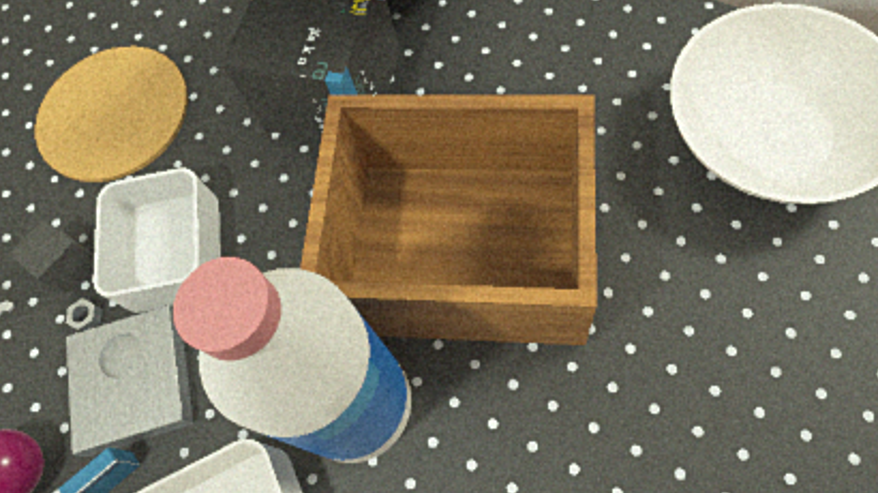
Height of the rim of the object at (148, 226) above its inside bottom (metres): 0.029
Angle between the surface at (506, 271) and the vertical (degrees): 90
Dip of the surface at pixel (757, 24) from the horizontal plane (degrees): 64
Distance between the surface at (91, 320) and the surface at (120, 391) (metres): 0.051
